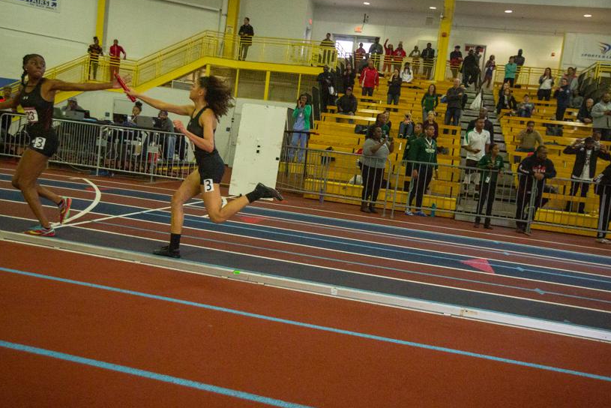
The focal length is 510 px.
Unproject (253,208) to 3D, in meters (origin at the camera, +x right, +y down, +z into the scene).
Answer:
(-1.13, 0.11, 11.20)

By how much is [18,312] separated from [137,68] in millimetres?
23347

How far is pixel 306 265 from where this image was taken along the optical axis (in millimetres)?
6493

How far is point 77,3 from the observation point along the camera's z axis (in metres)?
24.7

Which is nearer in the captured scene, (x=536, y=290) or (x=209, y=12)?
(x=536, y=290)

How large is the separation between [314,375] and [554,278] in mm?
5580

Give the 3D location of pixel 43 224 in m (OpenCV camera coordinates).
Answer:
(-3.13, 0.24, 6.11)

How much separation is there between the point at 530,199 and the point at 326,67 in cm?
1052

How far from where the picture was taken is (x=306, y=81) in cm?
2422

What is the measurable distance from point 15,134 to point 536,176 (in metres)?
13.9

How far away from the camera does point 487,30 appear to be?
27.4 m

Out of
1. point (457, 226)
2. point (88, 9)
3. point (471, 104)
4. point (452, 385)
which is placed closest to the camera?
point (452, 385)

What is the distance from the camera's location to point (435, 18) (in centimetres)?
2755

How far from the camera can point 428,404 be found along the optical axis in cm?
314

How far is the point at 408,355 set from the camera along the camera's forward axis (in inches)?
153

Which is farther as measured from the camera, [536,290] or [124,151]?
[124,151]

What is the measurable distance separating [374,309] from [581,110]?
57.3ft

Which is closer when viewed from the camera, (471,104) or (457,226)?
(457,226)

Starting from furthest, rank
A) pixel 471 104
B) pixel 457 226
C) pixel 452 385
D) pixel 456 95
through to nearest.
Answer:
pixel 471 104 > pixel 456 95 > pixel 457 226 > pixel 452 385

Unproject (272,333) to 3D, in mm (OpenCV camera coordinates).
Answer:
(-257, 1012, 4003)

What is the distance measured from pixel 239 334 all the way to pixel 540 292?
4.41 metres

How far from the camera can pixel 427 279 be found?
6538mm

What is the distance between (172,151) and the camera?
1391 centimetres
